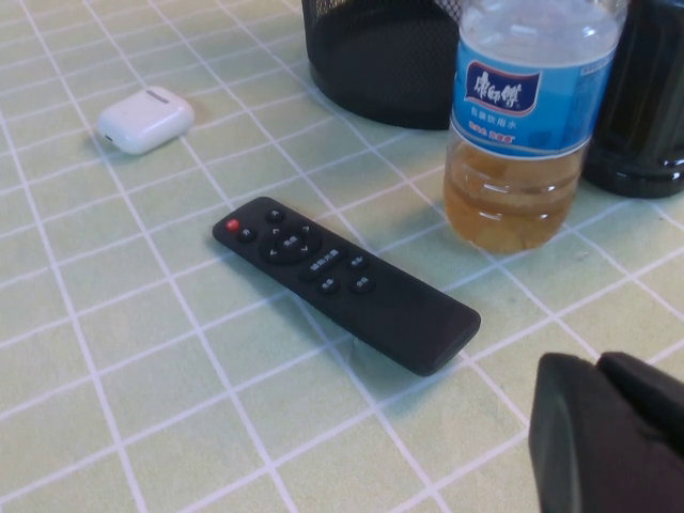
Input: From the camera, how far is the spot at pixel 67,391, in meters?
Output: 0.280m.
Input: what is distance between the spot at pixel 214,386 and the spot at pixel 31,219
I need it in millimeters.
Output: 164mm.
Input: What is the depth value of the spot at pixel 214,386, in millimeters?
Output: 278mm.
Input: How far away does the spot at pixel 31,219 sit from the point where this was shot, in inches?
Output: 14.3in.
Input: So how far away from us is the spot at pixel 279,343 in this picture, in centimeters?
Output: 29.2cm.
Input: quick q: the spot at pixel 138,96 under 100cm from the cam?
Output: Yes.
